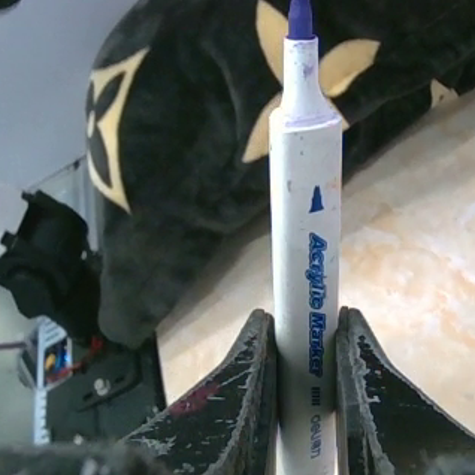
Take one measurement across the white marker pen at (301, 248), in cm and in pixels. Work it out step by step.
Actual size: about 1.2 cm
Edge pixels: (272, 248), (338, 248)
Size in the image = 338 - 272 = 66 px
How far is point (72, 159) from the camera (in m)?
0.87
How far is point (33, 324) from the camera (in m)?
0.69
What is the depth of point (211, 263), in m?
0.64
